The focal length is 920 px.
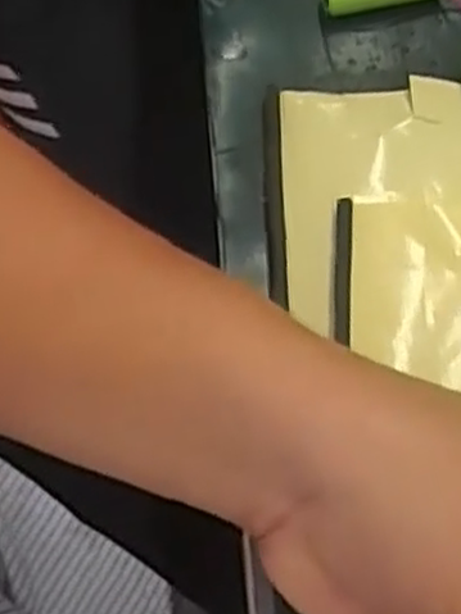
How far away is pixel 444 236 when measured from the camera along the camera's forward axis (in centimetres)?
31.7

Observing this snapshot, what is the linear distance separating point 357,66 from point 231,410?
0.194 m

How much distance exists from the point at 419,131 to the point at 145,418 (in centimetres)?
17.1

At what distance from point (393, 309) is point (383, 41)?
0.383ft

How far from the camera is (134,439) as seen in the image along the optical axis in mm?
236

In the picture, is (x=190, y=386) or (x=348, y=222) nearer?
(x=190, y=386)

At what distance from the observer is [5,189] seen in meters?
0.254

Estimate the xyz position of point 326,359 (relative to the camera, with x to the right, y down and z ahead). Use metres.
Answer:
(0.023, 0.013, 0.223)

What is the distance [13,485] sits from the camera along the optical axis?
1.374ft

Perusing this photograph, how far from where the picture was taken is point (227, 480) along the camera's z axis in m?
0.231

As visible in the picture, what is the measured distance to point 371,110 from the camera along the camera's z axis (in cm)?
34.9

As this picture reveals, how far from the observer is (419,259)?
318mm

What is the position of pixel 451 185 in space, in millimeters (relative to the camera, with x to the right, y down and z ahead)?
(82, -45, 334)

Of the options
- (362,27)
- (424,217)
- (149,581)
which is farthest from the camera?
(149,581)

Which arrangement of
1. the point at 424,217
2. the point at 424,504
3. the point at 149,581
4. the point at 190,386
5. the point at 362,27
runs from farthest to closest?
the point at 149,581
the point at 362,27
the point at 424,217
the point at 190,386
the point at 424,504

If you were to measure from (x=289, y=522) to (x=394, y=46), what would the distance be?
214mm

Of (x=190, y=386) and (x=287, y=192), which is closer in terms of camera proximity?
(x=190, y=386)

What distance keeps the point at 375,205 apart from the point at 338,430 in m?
0.132

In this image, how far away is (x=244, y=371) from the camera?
0.221 metres

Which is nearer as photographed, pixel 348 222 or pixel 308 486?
pixel 308 486

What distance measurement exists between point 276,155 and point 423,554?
18.0cm

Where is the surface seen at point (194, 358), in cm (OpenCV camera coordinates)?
(-0.8, 1.2, 22.2)

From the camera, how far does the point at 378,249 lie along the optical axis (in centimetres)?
32.1
